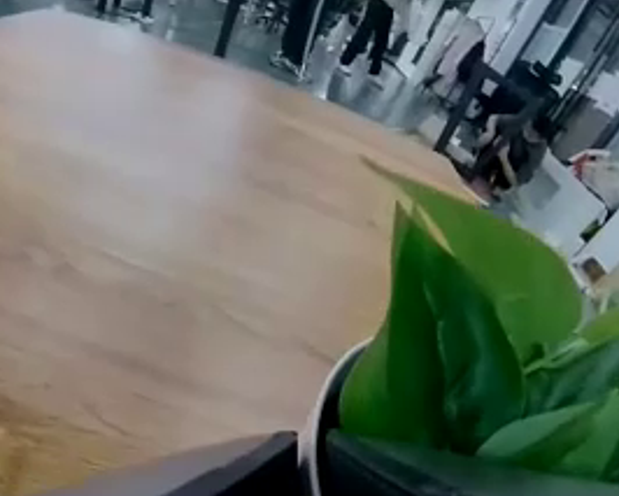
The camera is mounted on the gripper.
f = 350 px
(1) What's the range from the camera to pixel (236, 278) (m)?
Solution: 0.264m
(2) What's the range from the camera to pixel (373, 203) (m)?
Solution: 0.459m
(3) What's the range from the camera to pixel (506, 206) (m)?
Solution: 2.651m
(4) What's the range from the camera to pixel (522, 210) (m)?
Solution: 2.555m
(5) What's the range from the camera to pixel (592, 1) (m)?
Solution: 3.238m
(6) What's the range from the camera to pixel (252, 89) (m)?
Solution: 0.626m
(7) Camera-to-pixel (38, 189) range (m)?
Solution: 0.245m
